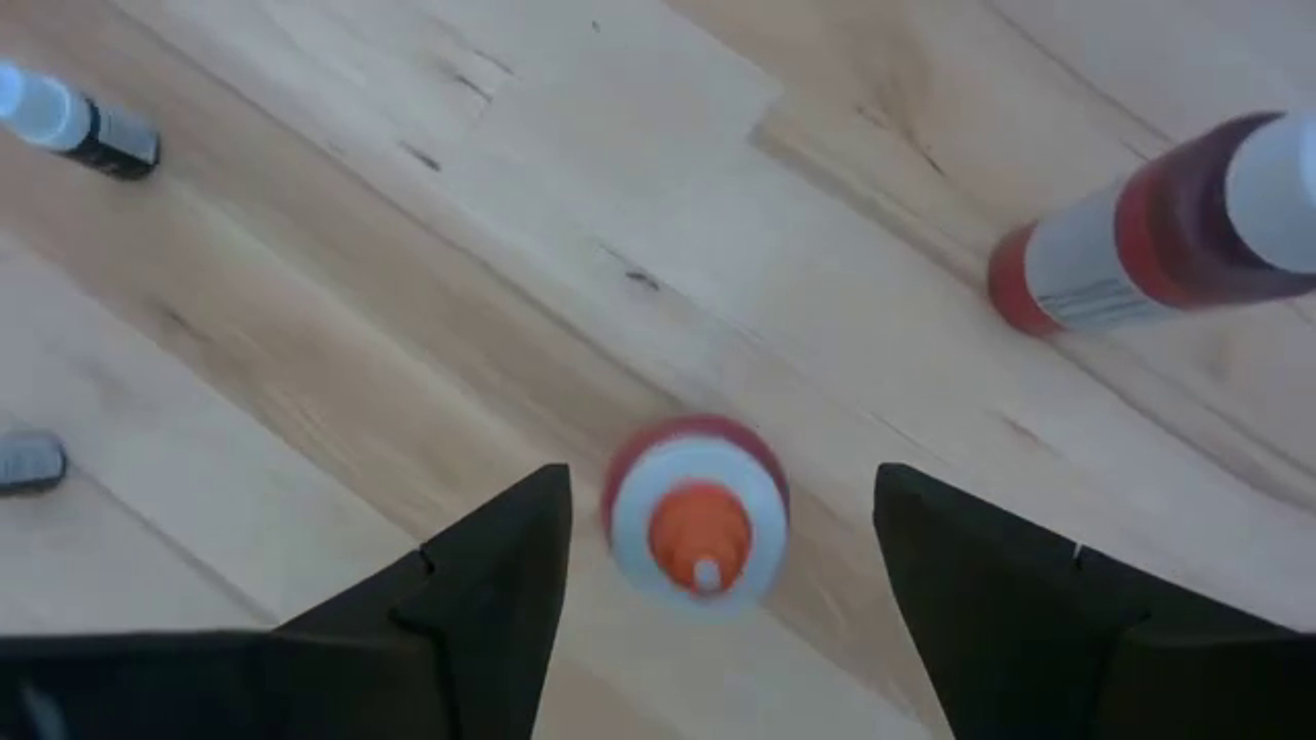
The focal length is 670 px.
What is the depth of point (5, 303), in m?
0.205
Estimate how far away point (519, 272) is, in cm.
20.0
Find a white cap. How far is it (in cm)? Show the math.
Pixel: (1271, 167)
Endpoints: (1270, 122), (1270, 264)
Apparent span = 264 − 122 = 142 px
Real span ≈ 2.3 cm
Depth = focal length × real span / apparent span = 670 × 2.3 / 142 = 10.9 cm
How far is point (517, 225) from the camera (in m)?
0.201
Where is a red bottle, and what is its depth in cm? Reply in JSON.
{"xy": [1189, 239], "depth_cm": 12.2}
